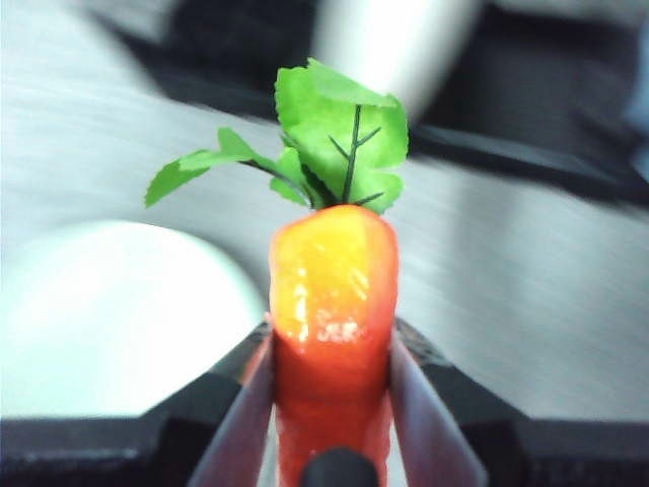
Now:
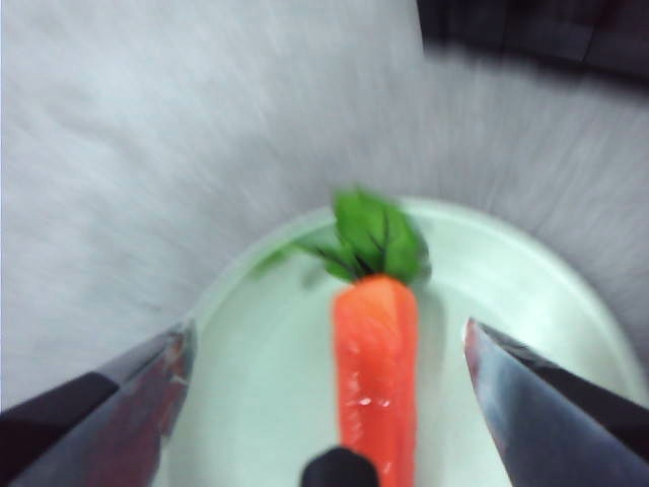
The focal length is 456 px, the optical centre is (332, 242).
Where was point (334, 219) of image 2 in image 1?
moved
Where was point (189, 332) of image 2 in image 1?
on the gripper
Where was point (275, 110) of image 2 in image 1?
[41, 156]
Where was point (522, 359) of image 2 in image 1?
on the gripper
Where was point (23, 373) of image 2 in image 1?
out of view
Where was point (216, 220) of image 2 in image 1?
out of view
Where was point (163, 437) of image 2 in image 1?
on the gripper
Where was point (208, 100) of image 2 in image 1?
out of view
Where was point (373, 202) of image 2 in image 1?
moved
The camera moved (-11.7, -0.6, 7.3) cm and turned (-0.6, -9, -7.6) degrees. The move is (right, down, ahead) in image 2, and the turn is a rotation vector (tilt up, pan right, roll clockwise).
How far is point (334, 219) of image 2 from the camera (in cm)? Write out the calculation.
In image 1: it moved, so can't triangulate
Depth by eye ~ 21.5 cm
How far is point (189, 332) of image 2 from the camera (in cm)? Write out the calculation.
In image 1: it moves with the camera, so can't triangulate
Depth by eye ~ 12.2 cm
